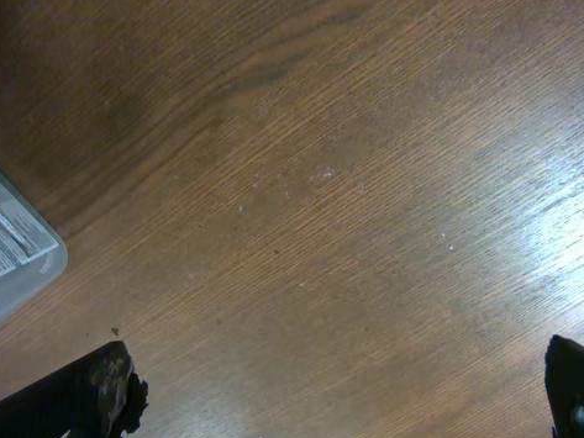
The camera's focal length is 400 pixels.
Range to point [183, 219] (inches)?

Around 9.8 inches

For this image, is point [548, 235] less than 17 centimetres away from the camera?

No

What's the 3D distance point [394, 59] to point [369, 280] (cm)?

Around 13.1 centimetres

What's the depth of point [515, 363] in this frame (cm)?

Around 25.7 centimetres

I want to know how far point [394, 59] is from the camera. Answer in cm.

Around 21.4 centimetres

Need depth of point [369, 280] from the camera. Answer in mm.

Around 250 millimetres

